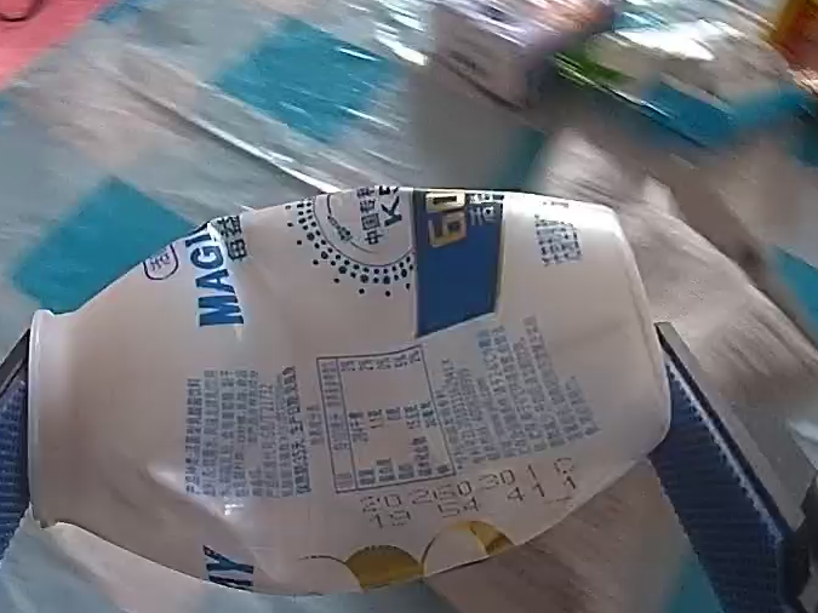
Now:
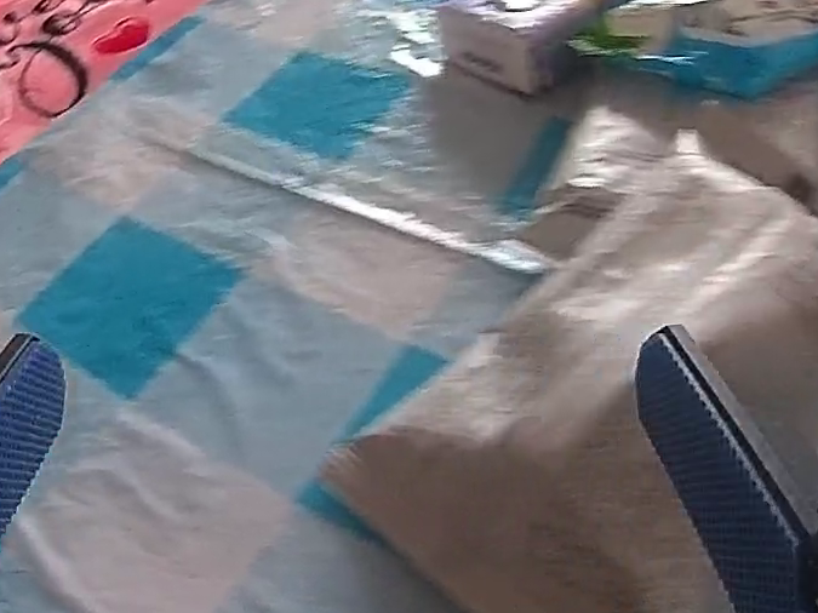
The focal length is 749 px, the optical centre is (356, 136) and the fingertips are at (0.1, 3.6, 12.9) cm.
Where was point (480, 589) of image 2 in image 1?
[446, 572]
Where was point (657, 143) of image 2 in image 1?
[626, 185]
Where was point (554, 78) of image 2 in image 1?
[536, 95]
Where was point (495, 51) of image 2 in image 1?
[482, 56]
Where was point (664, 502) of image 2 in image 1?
[610, 511]
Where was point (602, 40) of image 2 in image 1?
[586, 67]
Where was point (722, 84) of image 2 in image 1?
[690, 133]
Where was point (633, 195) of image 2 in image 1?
[603, 237]
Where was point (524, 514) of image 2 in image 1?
[493, 512]
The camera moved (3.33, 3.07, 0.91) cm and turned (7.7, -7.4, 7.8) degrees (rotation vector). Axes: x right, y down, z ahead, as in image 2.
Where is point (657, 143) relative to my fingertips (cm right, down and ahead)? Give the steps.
Match in image 1: (626, 185)
Lens distortion: large, but it has little effect on this depth
With the camera's turn undone = (626, 185) rotated by (-7.7, 7.4, -7.8) degrees = (758, 246)
Disparity in y = 246 - 143 = 103 px
Pixels from centre = 246 - 136 = 110 px
Depth = (focal length * move down - pixels from centre * move ahead) / disparity = (749 * 3.07 - 110 * 0.91) / 103 = (2299.43 - 100.1) / 103 = 2199.33 / 103 = 21.4 cm
Right of the camera ≈ 9.1 cm
Down from the camera ≈ 0.2 cm
From the fingertips = (right, down, depth) - fingertips = (9.1, 0.2, 21.4) - (0.1, 3.6, 12.9) = (9.0, -3.4, 8.5) cm
Would the fingertips close on that exact spot? no
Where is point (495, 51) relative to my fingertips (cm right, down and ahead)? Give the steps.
Match in image 1: (482, 56)
Lens distortion: small
With the camera's turn undone = (482, 56) rotated by (-7.7, 7.4, -7.8) degrees = (577, 133)
Disparity in x = 577 - 495 = 82 px
Pixels from centre = 577 - 356 = 221 px
Depth = (focal length * move right - pixels from centre * move ahead) / disparity = (749 * 3.33 - 221 * 0.91) / 82 = (2494.17 - 201.11) / 82 = 2293.06 / 82 = 28.0 cm
Right of the camera = (x - centre x) * depth / focal length = (495 - 356) * 28.0 / 749 = 5.2 cm
Down from the camera = (y - centre y) * depth / focal length = (51 - 136) * 28.0 / 749 = -3.2 cm
From the fingertips = (right, down, depth) - fingertips = (5.2, -3.2, 28.0) - (0.1, 3.6, 12.9) = (5.1, -6.8, 15.1) cm
Would the fingertips close on that exact spot? no
